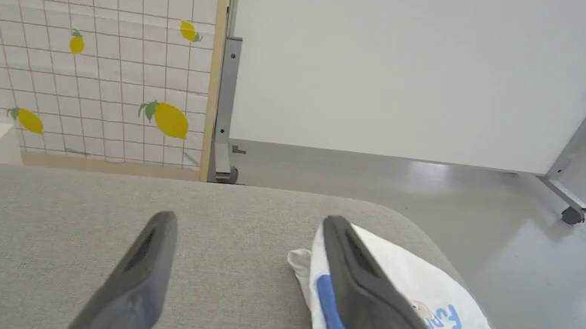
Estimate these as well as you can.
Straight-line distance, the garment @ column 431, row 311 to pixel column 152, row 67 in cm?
72.9
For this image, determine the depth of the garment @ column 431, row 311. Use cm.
31.6
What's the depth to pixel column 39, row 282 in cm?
25.3
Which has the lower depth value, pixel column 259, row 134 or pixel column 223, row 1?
pixel column 223, row 1
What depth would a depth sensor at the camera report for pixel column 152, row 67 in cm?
80.3
